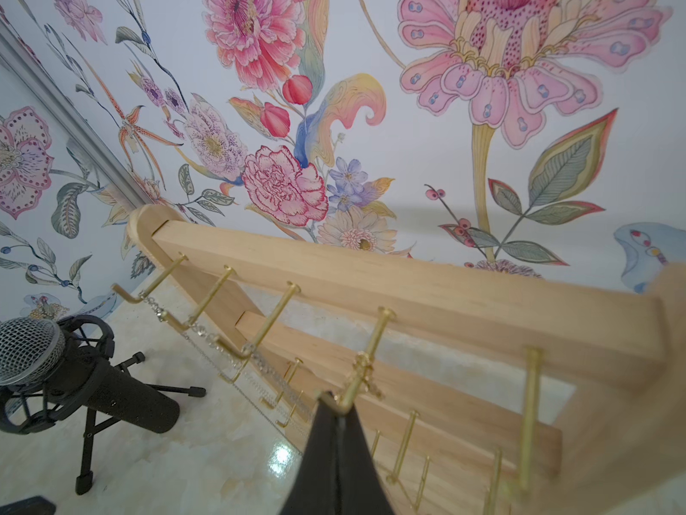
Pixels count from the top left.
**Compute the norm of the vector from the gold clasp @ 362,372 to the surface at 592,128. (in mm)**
240

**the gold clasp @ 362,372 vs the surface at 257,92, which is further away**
surface at 257,92

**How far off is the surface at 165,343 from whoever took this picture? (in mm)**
495

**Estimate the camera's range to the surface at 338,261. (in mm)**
101

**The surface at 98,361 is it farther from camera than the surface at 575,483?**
yep

